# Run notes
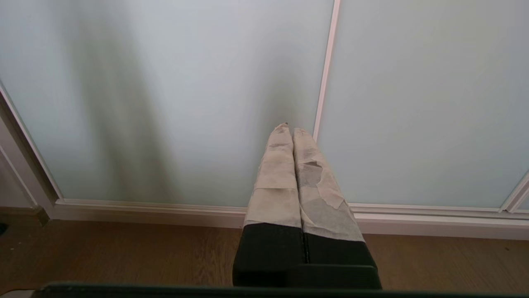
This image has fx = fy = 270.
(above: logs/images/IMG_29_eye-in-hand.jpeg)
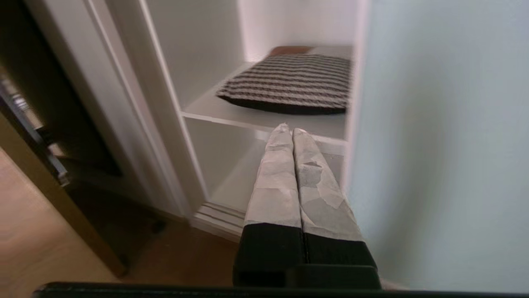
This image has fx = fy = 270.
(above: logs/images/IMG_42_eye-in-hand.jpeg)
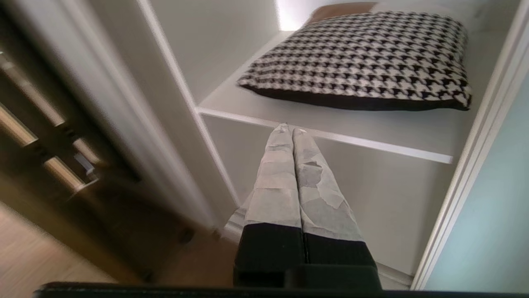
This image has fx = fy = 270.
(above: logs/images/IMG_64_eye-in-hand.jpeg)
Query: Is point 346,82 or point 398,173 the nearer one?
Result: Point 346,82.
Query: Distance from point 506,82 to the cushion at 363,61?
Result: 0.245 metres.
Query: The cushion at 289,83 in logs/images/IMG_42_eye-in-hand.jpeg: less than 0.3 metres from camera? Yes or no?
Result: No.
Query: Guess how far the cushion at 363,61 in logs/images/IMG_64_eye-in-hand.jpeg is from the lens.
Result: 0.463 metres.
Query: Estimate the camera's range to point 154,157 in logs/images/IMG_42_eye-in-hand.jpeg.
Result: 0.913 metres.
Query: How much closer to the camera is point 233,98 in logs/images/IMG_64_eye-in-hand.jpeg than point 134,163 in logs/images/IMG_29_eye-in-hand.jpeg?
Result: 0.121 metres.
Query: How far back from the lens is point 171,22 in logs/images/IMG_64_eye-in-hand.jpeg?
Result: 0.588 metres.
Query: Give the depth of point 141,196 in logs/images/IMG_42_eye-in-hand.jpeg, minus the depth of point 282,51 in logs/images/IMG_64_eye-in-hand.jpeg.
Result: 0.637 metres.
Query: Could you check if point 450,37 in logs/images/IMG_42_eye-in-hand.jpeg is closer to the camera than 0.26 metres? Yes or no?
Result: No.
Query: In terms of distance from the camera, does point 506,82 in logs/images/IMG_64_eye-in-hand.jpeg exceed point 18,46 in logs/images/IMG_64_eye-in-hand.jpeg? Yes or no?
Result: No.
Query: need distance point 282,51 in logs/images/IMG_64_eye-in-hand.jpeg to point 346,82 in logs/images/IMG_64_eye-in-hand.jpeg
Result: 0.167 metres.
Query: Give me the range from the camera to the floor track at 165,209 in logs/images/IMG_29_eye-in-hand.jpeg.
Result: 0.895 metres.
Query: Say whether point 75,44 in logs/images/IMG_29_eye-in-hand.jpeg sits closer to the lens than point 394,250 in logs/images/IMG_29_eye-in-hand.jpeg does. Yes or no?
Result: Yes.
